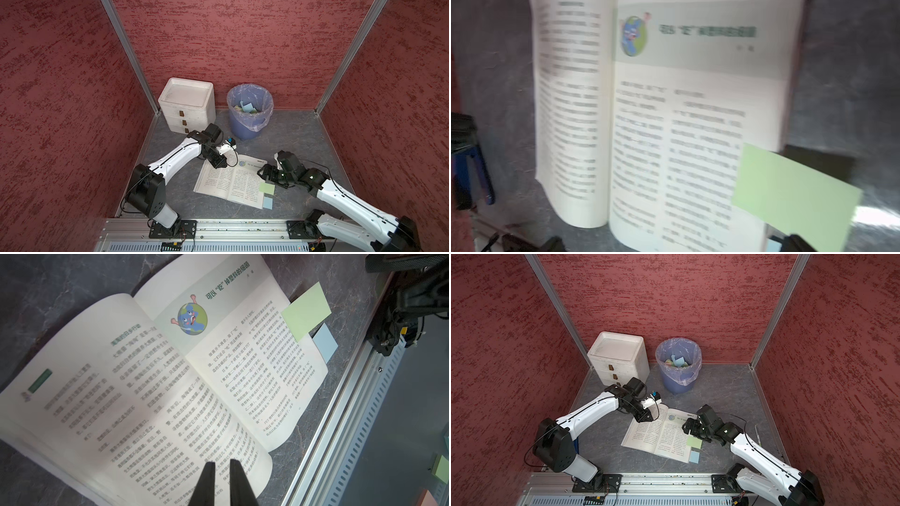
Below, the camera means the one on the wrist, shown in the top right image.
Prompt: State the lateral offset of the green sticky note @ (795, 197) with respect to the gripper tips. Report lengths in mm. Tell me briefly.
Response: 92mm to the right, roughly.

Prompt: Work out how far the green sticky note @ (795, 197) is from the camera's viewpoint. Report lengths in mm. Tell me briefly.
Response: About 178mm from the camera.

